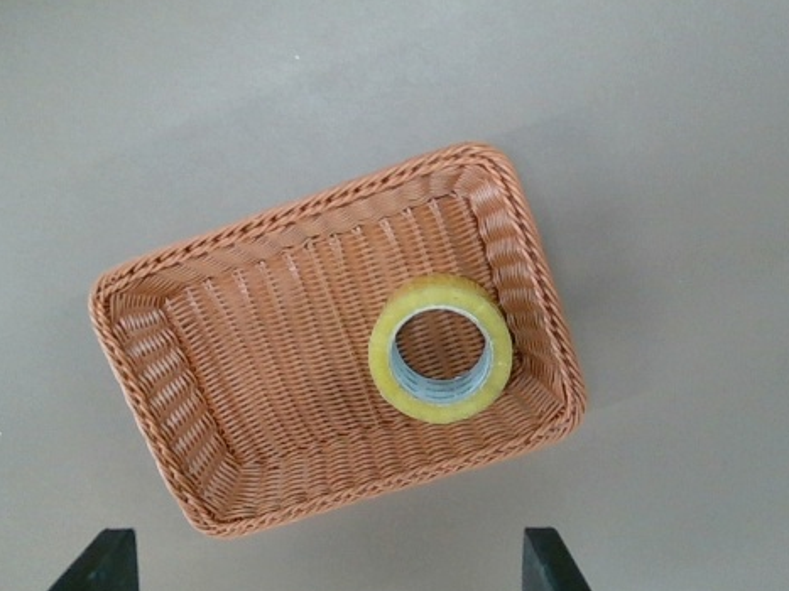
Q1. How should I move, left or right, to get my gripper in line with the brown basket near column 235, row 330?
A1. left

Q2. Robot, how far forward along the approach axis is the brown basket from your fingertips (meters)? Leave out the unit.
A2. 0.408

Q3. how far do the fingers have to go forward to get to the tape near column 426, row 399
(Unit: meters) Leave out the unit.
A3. 0.359

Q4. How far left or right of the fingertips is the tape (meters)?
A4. right 0.052

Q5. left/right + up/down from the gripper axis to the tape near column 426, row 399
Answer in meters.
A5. right 0.052 / down 0.052

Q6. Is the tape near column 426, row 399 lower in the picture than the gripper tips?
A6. no

